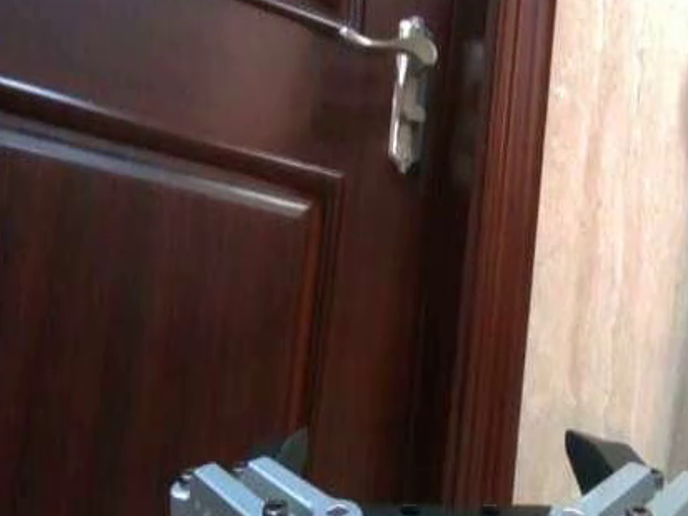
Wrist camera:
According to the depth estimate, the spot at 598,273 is sixty-two centimetres from the camera.
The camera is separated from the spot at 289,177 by sixty-four centimetres.
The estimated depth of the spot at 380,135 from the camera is sixty-seven centimetres.
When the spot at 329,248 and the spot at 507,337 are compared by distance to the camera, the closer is the spot at 507,337.
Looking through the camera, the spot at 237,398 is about sixty-two centimetres away.
